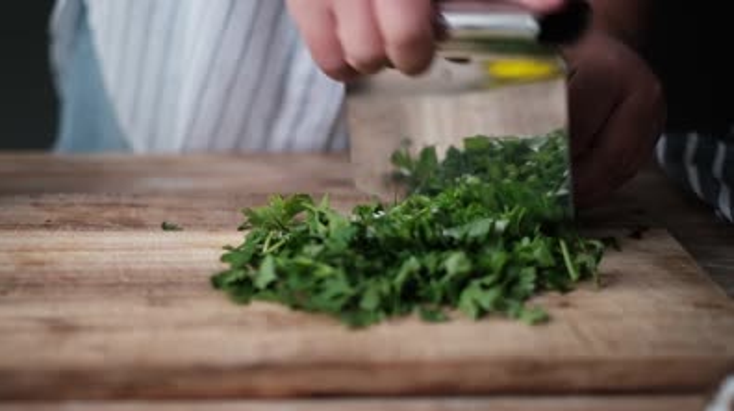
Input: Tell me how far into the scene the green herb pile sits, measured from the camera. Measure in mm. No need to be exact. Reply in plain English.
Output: Maybe 854 millimeters.
